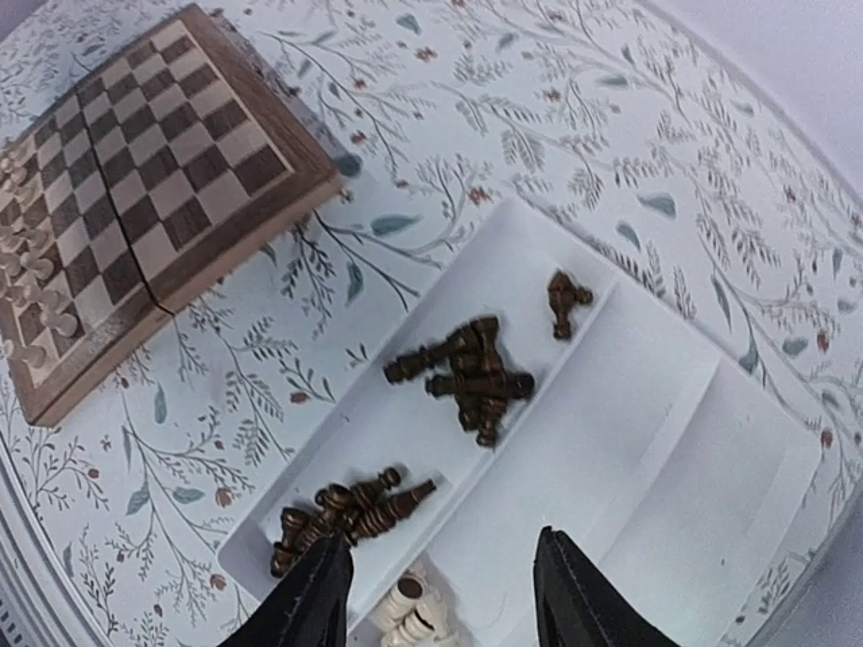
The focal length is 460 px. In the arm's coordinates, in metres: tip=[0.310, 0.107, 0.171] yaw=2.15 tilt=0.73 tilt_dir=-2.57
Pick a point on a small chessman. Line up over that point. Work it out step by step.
Small chessman: at (358, 511)
Spot straight below the gripper: (437, 494)
Error right in the picture ~ -0.042 m
Error up in the picture ~ -0.008 m
Picture right, in the arm's axes = (cos(yaw), sin(yaw)) = (cos(2.15), sin(2.15)) = (-0.547, 0.837)
Picture up, in the arm's axes = (-sin(yaw), cos(yaw)) = (-0.837, -0.547)
Move = error right * picture right + error up * picture up = -0.042 * (-0.547, 0.837) + (-0.008) * (-0.837, -0.547) = (0.030, -0.031) m
Goal = tip + move = (0.310, 0.107) + (0.030, -0.031) = (0.340, 0.076) m
Length of the move = sqrt(0.030**2 + (-0.031)**2) = 0.043 m
Lined up to begin with (within 0.02 m)? 0.043 >= 0.02, so no
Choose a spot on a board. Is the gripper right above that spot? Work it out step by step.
Board: at (169, 165)
Spot straight below the gripper: (437, 494)
Error right in the picture ~ -0.187 m
Error up in the picture ~ 0.212 m
Picture right, in the arm's axes = (cos(yaw), sin(yaw)) = (cos(2.15), sin(2.15)) = (-0.547, 0.837)
Picture up, in the arm's axes = (-sin(yaw), cos(yaw)) = (-0.837, -0.547)
Move = error right * picture right + error up * picture up = -0.187 * (-0.547, 0.837) + 0.212 * (-0.837, -0.547) = (-0.075, -0.272) m
Goal = tip + move = (0.310, 0.107) + (-0.075, -0.272) = (0.235, -0.165) m
Length of the move = sqrt((-0.075)**2 + (-0.272)**2) = 0.282 m
Lined up (within 0.02 m)? 0.282 >= 0.02, so no
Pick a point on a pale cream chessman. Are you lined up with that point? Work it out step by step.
Pale cream chessman: at (34, 356)
Spot straight below the gripper: (437, 494)
Error right in the picture ~ -0.287 m
Error up in the picture ~ 0.072 m
Picture right, in the arm's axes = (cos(yaw), sin(yaw)) = (cos(2.15), sin(2.15)) = (-0.547, 0.837)
Picture up, in the arm's axes = (-sin(yaw), cos(yaw)) = (-0.837, -0.547)
Move = error right * picture right + error up * picture up = -0.287 * (-0.547, 0.837) + 0.072 * (-0.837, -0.547) = (0.097, -0.280) m
Goal = tip + move = (0.310, 0.107) + (0.097, -0.280) = (0.407, -0.173) m
Length of the move = sqrt(0.097**2 + (-0.280)**2) = 0.296 m
Lined up (within 0.02 m)? 0.296 >= 0.02, so no
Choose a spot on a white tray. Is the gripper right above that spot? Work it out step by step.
White tray: at (649, 450)
Spot straight below the gripper: (437, 494)
Error right in the picture ~ 0.126 m
Error up in the picture ~ 0.017 m
Picture right, in the arm's axes = (cos(yaw), sin(yaw)) = (cos(2.15), sin(2.15)) = (-0.547, 0.837)
Picture up, in the arm's axes = (-sin(yaw), cos(yaw)) = (-0.837, -0.547)
Move = error right * picture right + error up * picture up = 0.126 * (-0.547, 0.837) + 0.017 * (-0.837, -0.547) = (-0.083, 0.096) m
Goal = tip + move = (0.310, 0.107) + (-0.083, 0.096) = (0.227, 0.203) m
Length of the move = sqrt((-0.083)**2 + 0.096**2) = 0.127 m
Lined up (within 0.02 m)? 0.127 >= 0.02, so no
